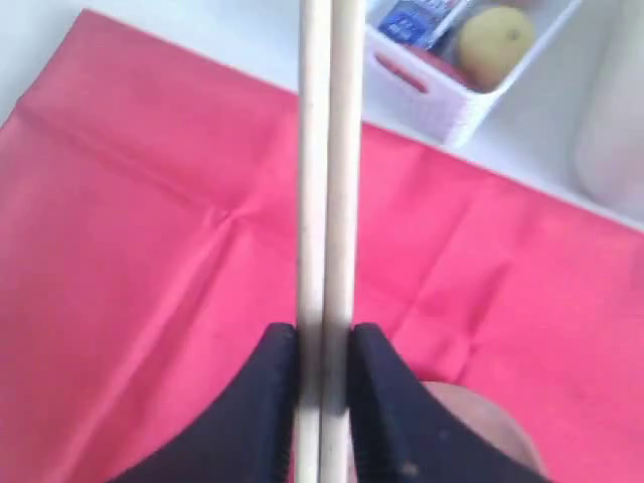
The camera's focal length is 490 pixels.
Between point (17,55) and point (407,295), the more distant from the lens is point (17,55).
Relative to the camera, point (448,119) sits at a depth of 373 mm.
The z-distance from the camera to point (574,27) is 441 mm.
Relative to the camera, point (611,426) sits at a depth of 341 mm.
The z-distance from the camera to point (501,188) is 393 mm.
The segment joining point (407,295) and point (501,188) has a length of 114 mm.
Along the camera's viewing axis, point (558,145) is 409 mm out.
